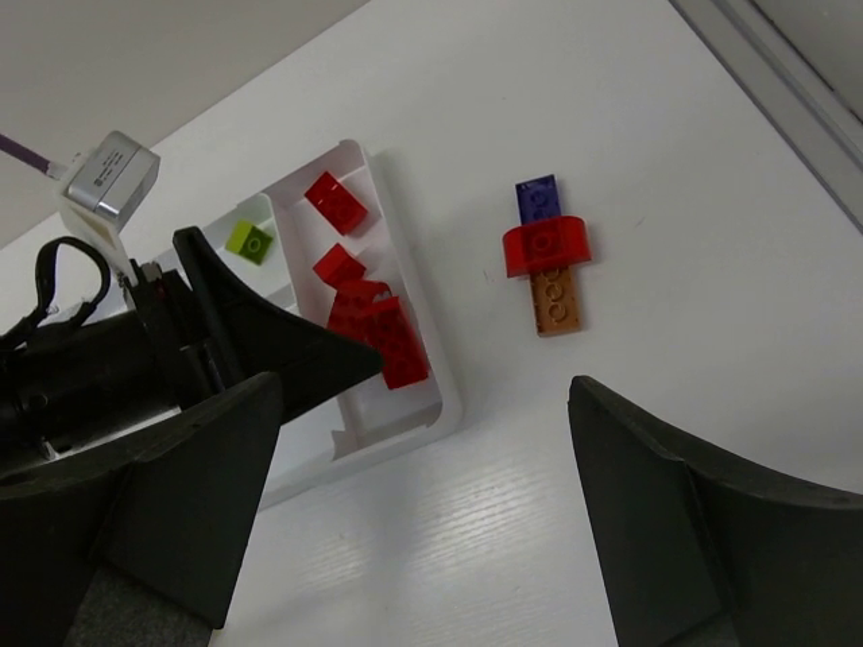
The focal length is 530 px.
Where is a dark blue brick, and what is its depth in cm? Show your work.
Location: (537, 194)
Endpoints: (518, 203), (558, 195)
Apparent size = sqrt((558 - 518)^2 + (203 - 195)^2) = 41 px
True size ≈ 3.1 cm
Distance = focal length * true size / apparent size = 530 * 3.1 / 41 = 40.1 cm
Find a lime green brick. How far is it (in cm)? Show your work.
Location: (250, 241)
Endpoints: (232, 233), (267, 250)
Apparent size = sqrt((267 - 232)^2 + (250 - 233)^2) = 39 px
True size ≈ 3.5 cm
Distance = focal length * true size / apparent size = 530 * 3.5 / 39 = 47.6 cm
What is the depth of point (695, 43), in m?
0.418
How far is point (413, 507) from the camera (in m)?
0.393
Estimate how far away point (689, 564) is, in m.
0.076
